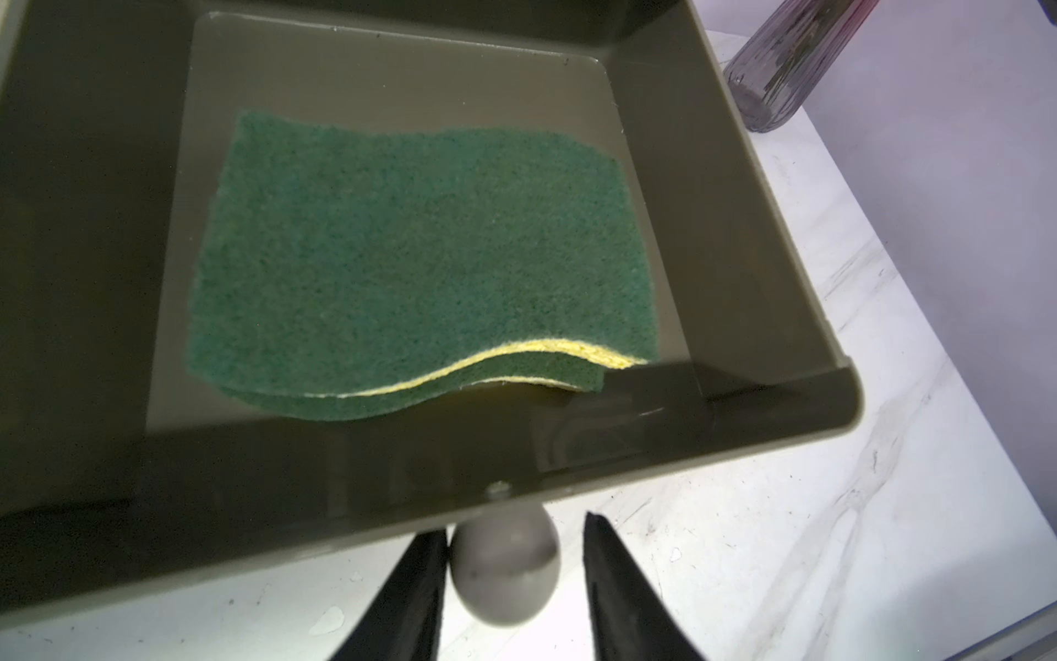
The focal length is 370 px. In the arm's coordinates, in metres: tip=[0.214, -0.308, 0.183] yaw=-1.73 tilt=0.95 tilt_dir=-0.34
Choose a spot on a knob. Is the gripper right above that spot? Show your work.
Knob: at (507, 566)
Going straight down, the gripper lands at: (520, 535)
Error right in the picture ≈ -0.006 m
Error up in the picture ≈ -0.005 m
Picture right, in the arm's axes = (cos(yaw), sin(yaw)) = (cos(-1.73), sin(-1.73)) = (-0.159, -0.987)
Picture up, in the arm's axes = (-sin(yaw), cos(yaw)) = (0.987, -0.159)
Move = error right · picture right + error up · picture up = -0.006 · (-0.159, -0.987) + (-0.005) · (0.987, -0.159) = (-0.004, 0.007) m
Target = tip + move = (0.214, -0.308) + (-0.004, 0.007) = (0.210, -0.301) m
Length of the move = √((-0.004)² + 0.007²) = 0.008 m
Lined up (within 0.02 m)? 0.008 < 0.02, so yes
